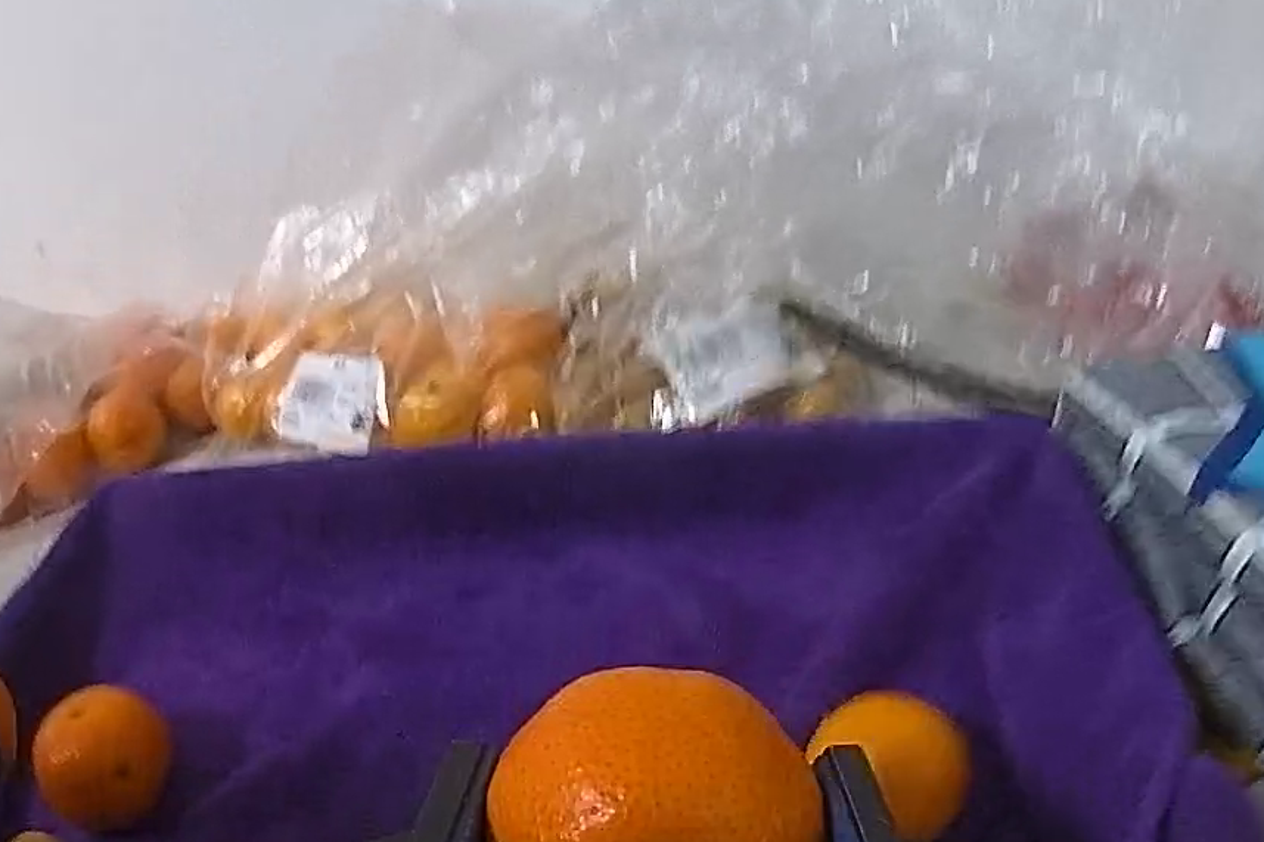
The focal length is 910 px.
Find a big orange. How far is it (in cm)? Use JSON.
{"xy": [658, 833], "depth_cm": 9.2}
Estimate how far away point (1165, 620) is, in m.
0.209
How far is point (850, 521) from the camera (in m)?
0.252
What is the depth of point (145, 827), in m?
0.209
